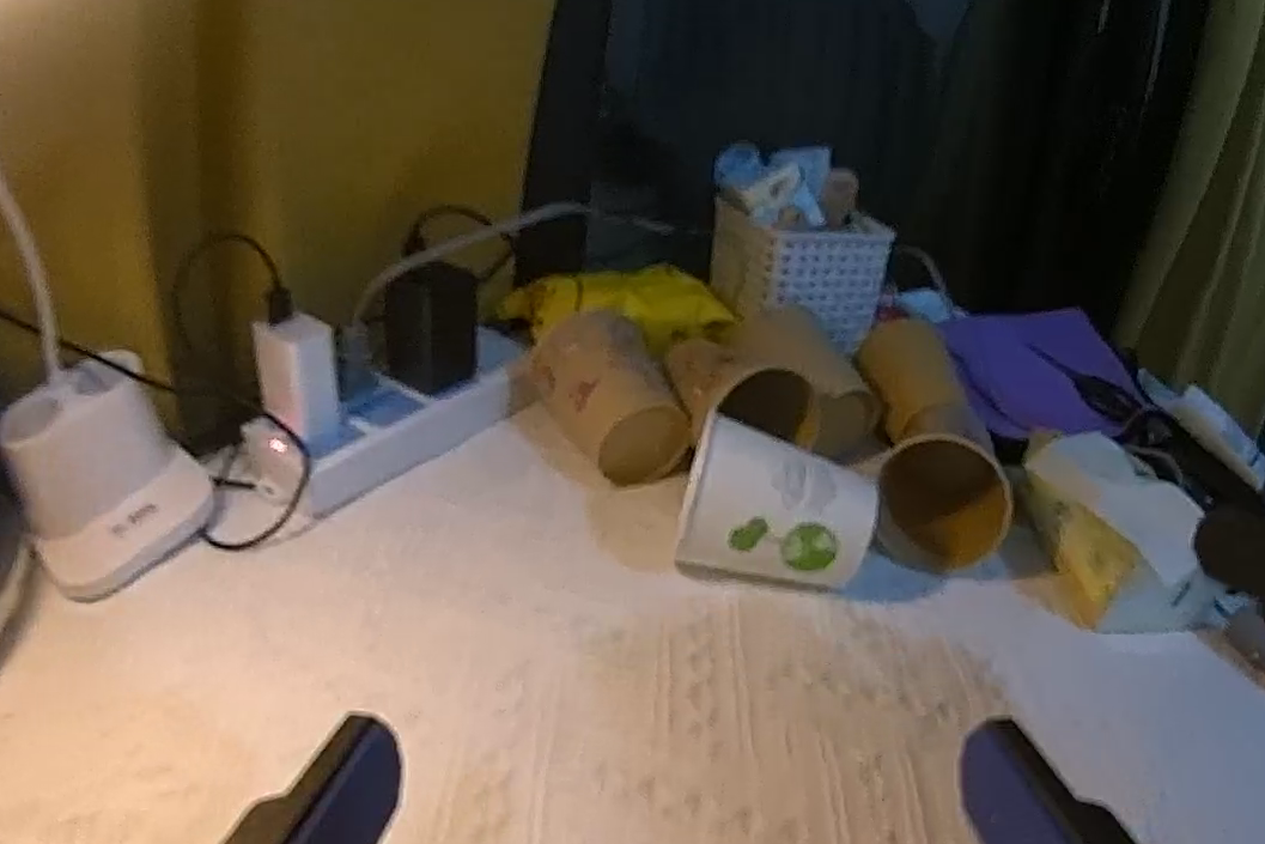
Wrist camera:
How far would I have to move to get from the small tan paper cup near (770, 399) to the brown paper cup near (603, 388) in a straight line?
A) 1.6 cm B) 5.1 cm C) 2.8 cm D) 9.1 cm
D
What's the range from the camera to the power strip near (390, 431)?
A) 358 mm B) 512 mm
A
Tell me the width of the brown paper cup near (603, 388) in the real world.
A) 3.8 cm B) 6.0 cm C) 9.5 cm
B
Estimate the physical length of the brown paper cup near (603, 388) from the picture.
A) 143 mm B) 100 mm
B
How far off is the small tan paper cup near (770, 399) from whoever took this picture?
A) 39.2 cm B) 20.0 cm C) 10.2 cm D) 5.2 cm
A
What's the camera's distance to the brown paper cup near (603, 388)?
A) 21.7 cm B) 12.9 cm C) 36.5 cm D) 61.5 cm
C
